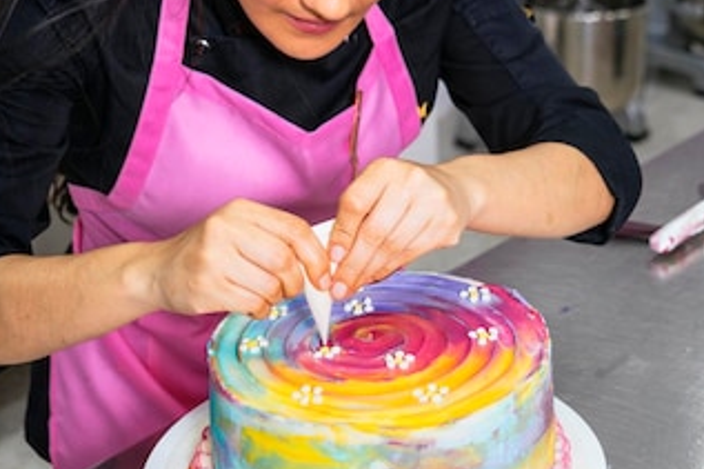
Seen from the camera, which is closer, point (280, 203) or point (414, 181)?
point (414, 181)

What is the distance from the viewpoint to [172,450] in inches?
45.0

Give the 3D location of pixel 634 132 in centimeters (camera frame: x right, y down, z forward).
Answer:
(79, -29, 410)

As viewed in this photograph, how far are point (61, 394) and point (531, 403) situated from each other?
0.67 meters

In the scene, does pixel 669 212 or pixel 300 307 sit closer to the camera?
pixel 300 307

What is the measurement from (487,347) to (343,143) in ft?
1.47

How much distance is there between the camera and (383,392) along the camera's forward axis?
1.05 m

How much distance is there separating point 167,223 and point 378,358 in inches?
16.5

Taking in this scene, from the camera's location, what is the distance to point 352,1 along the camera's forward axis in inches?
47.7

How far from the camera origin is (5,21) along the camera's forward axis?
1311 millimetres

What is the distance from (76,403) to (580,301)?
21.0 inches

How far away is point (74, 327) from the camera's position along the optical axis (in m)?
1.19

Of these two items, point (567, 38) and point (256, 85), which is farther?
point (567, 38)

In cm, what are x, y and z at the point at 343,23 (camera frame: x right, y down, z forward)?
(-1, -18, 127)

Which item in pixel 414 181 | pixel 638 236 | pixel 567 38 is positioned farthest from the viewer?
pixel 567 38

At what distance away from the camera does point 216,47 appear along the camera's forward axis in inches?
54.8

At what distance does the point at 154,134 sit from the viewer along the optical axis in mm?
1398

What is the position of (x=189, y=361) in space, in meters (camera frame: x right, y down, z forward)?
(-0.16, 0.13, 1.52)

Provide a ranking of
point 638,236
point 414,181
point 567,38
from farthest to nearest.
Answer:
point 567,38 > point 638,236 > point 414,181

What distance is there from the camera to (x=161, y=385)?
153 cm

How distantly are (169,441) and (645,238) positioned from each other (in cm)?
70

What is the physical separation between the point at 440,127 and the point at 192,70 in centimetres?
279

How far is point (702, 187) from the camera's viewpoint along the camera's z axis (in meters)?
1.77
